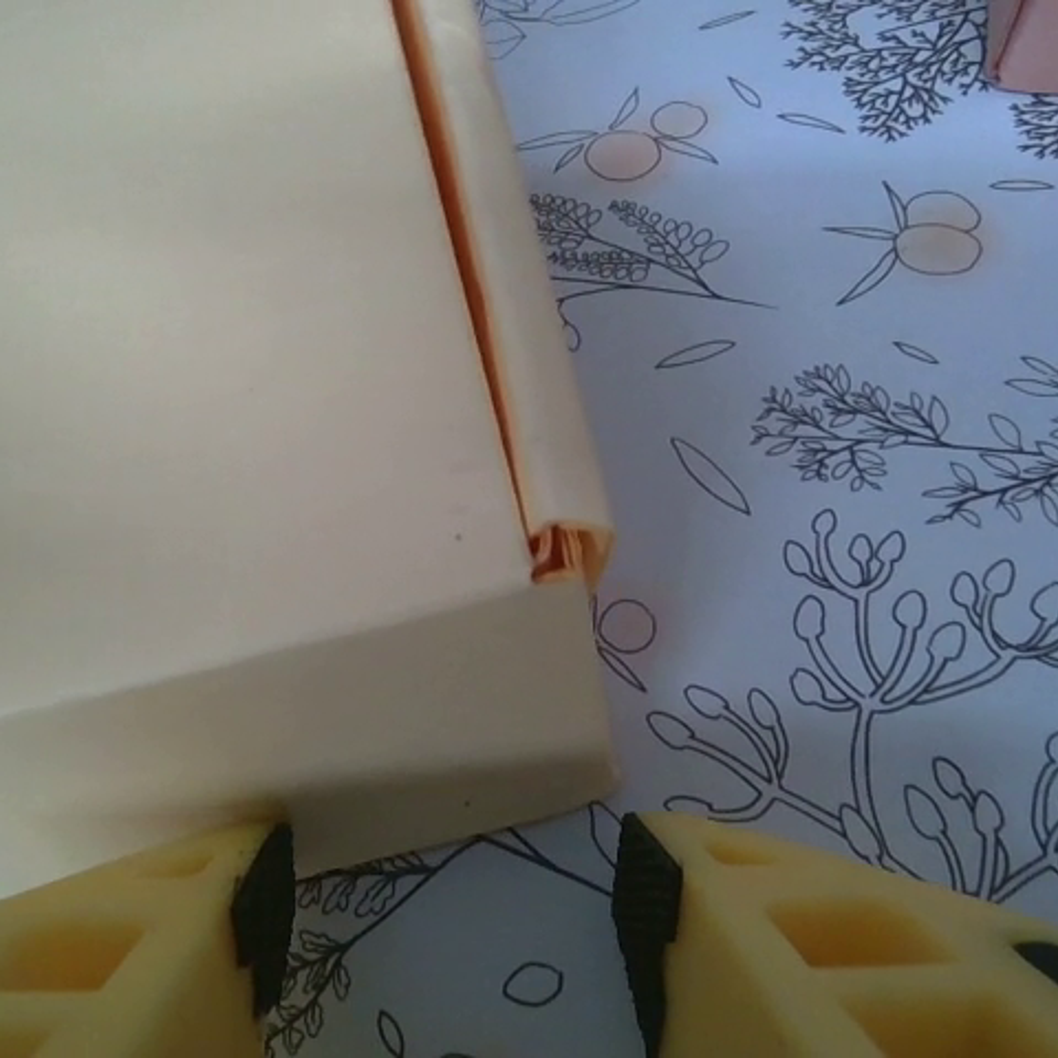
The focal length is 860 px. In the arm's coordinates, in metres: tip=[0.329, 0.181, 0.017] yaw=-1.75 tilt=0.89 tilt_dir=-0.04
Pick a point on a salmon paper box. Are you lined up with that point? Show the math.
Salmon paper box: pixel (168, 490)
Spot straight below the gripper: (465, 859)
Gap right in the image ~ -0.019 m
Gap up in the image ~ 0.028 m
Image right, in the arm's axes = (cos(yaw), sin(yaw)) = (cos(-1.75), sin(-1.75)) = (-0.178, -0.984)
Image up, in the arm's axes = (-sin(yaw), cos(yaw)) = (0.984, -0.178)
Move = gap right * image right + gap up * image up = -0.019 * (-0.178, -0.984) + 0.028 * (0.984, -0.178) = (0.031, 0.014) m
Target = tip + move = (0.329, 0.181) + (0.031, 0.014) = (0.360, 0.195) m
Length of the move = sqrt(0.031**2 + 0.014**2) = 0.034 m
Lined up (within 0.02 m)? 0.034 >= 0.02, so no
